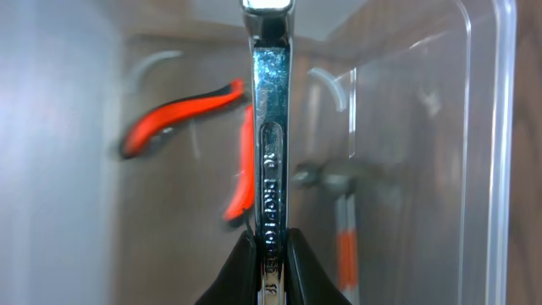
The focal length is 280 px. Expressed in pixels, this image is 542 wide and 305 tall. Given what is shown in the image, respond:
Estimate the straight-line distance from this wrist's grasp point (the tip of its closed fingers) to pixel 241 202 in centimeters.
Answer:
9.0

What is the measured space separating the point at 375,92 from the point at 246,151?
4.35 inches

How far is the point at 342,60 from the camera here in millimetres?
202

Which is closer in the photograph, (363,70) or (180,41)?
(180,41)

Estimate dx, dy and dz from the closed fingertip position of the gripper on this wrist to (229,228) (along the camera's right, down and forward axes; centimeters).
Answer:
(-2.5, 1.6, 8.7)

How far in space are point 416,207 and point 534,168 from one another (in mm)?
147

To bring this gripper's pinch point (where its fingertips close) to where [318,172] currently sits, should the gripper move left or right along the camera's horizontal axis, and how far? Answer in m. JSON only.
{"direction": "right", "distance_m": 0.036}

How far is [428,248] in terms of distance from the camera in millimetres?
231

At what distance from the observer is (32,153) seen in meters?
0.148

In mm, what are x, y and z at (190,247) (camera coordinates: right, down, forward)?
(-49, 61, 175)

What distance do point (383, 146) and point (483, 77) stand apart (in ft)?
0.408

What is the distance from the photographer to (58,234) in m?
0.153

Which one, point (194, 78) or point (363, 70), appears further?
point (363, 70)

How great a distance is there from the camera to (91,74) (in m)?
0.156

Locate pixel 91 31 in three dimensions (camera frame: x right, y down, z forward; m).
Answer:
(-0.101, -0.068, 0.155)

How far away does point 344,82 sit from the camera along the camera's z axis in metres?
0.203

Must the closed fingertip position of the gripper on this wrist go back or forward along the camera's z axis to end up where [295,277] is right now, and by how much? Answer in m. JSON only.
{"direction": "back", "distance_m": 0.032}

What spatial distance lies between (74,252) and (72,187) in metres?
0.037

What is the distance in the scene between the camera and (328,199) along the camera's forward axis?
0.202 metres

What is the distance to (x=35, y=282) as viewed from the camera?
151mm

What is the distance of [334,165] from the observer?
0.665 feet

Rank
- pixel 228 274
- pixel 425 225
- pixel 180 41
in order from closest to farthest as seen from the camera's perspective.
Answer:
pixel 228 274 < pixel 180 41 < pixel 425 225

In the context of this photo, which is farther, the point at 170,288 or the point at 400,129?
the point at 400,129

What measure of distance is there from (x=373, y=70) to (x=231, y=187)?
139 millimetres

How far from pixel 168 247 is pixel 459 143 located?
0.816 ft

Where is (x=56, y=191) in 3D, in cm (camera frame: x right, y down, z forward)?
(-11.9, 2.3, 15.2)

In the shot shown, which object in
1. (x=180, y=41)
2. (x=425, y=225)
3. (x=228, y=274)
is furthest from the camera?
(x=425, y=225)
